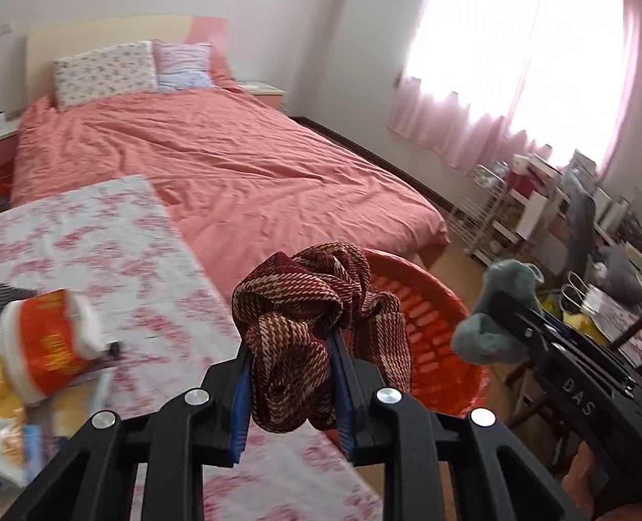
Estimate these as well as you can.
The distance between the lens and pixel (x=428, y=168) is 2.45 metres.
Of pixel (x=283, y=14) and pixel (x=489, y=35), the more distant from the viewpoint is pixel (x=283, y=14).
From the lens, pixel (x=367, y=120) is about 2.67 metres away.
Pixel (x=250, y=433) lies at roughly 0.20 metres from the camera.
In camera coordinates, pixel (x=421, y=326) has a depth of 0.45 metres.
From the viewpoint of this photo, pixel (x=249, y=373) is 0.09 metres away.
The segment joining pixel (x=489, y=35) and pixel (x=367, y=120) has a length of 1.40 metres.
